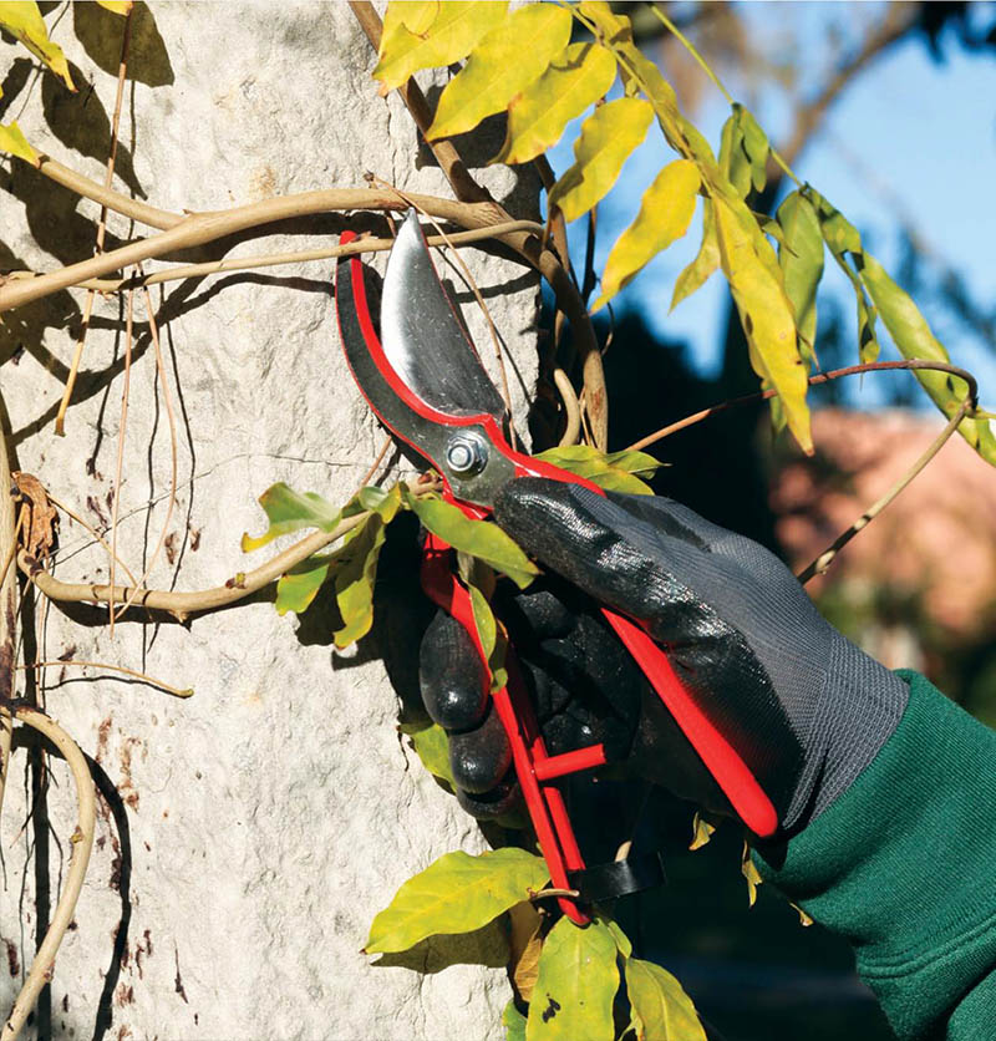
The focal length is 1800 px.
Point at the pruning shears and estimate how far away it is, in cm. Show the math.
Position in the image: (474, 473)
Endpoints: (350, 234), (654, 882)
Apparent size = sqrt((654 - 350)^2 + (882 - 234)^2) = 716 px
Real size ≈ 20.5 cm
Distance = focal length * real size / apparent size = 1800 * 20.5 / 716 = 51.5 cm
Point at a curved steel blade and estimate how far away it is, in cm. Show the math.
Position in the image: (431, 334)
Endpoints: (399, 232), (463, 414)
Apparent size = sqrt((463 - 399)^2 + (414 - 232)^2) = 193 px
Real size ≈ 5.5 cm
Distance = focal length * real size / apparent size = 1800 * 5.5 / 193 = 51.3 cm
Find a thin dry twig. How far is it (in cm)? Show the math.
Position in the image: (100, 227)
Endpoints: (62, 432), (130, 6)
Apparent size = sqrt((130 - 62)^2 + (432 - 6)^2) = 431 px
Real size ≈ 12.4 cm
Distance = focal length * real size / apparent size = 1800 * 12.4 / 431 = 51.8 cm
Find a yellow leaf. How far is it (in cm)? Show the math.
Position in the image: (763, 319)
Endpoints: (723, 199), (811, 453)
Apparent size = sqrt((811 - 723)^2 + (453 - 199)^2) = 269 px
Real size ≈ 7.1 cm
Distance = focal length * real size / apparent size = 1800 * 7.1 / 269 = 47.5 cm
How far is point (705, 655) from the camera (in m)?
0.500
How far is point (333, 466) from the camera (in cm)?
53.1
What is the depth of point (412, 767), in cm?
54.5
